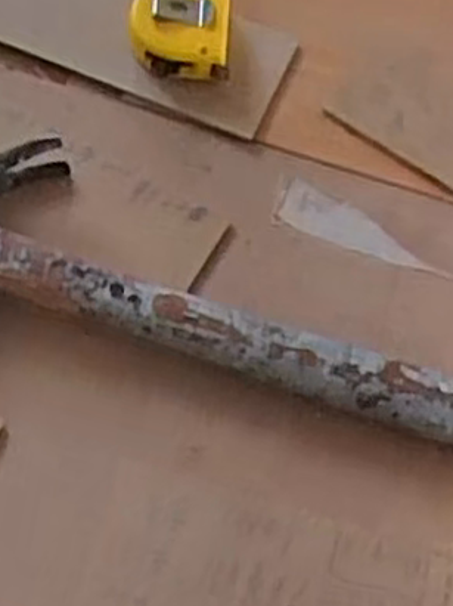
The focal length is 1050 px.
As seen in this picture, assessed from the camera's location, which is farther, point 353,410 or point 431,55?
point 431,55

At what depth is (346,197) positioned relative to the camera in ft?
1.82

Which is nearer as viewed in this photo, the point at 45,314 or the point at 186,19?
the point at 45,314

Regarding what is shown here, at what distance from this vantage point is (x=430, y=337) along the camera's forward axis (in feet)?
1.74

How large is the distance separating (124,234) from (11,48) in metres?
0.12

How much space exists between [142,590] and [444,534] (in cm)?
13.9

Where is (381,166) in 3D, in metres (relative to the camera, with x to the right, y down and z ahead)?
(0.082, -0.072, 0.566)

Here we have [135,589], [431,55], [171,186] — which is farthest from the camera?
[431,55]

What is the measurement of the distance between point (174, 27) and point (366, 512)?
26.1 centimetres

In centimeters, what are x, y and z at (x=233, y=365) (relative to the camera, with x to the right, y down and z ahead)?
(0.3, 2.9, 49.2)

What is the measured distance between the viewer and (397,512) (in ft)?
1.59

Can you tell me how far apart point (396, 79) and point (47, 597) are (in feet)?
1.08

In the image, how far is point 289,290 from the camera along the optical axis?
0.53 meters

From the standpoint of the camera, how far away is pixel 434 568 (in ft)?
1.57

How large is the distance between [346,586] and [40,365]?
170 mm

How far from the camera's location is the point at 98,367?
1.607 feet

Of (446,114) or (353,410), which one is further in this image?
(446,114)

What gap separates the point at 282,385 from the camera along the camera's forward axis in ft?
1.61

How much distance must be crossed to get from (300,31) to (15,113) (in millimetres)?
166

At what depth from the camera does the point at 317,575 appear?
18.53 inches

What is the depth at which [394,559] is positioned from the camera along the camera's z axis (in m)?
0.48

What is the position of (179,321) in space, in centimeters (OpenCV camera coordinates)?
(-2.2, 0.9, 49.1)

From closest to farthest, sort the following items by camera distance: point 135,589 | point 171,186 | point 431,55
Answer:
1. point 135,589
2. point 171,186
3. point 431,55
